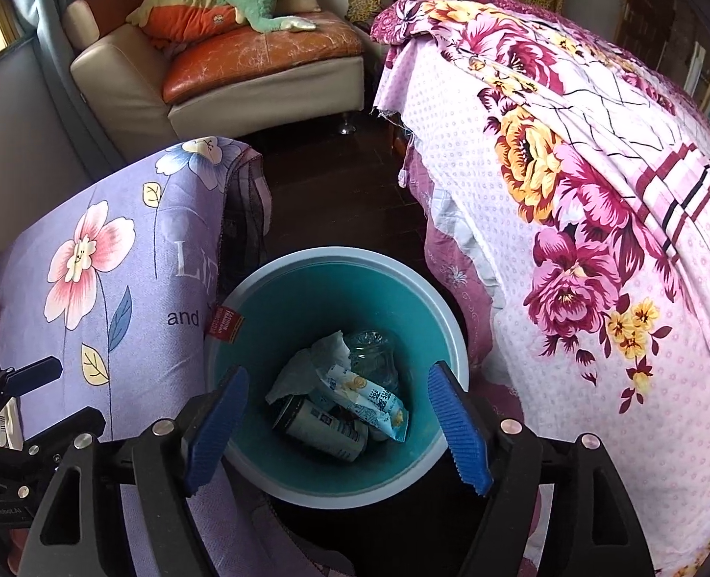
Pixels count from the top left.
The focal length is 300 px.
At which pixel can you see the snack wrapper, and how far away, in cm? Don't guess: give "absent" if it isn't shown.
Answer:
(373, 406), 33.3 cm
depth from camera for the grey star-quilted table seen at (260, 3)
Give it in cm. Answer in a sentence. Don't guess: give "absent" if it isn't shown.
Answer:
absent
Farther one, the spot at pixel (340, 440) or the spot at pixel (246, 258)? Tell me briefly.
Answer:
Looks like the spot at pixel (246, 258).
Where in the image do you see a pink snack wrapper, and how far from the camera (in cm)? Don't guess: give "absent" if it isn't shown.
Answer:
absent
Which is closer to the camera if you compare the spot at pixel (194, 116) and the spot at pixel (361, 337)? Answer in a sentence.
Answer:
The spot at pixel (361, 337) is closer to the camera.
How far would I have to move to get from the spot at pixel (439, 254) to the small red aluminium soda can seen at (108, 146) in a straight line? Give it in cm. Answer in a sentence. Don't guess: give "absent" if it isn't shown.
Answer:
absent
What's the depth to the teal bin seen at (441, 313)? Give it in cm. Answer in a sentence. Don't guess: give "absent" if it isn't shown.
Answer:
It's about 26.2 cm away.
